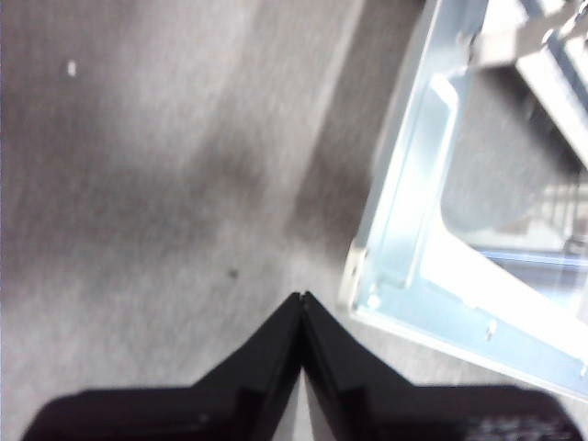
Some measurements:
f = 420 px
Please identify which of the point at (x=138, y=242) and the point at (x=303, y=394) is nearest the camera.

The point at (x=138, y=242) is closer.

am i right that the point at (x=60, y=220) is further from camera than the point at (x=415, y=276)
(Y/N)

N

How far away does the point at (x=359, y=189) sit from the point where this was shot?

Close to 0.186 metres.

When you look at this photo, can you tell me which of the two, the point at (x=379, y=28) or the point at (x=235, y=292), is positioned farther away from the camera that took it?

My answer is the point at (x=379, y=28).

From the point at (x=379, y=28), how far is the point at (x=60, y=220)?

~0.152 metres

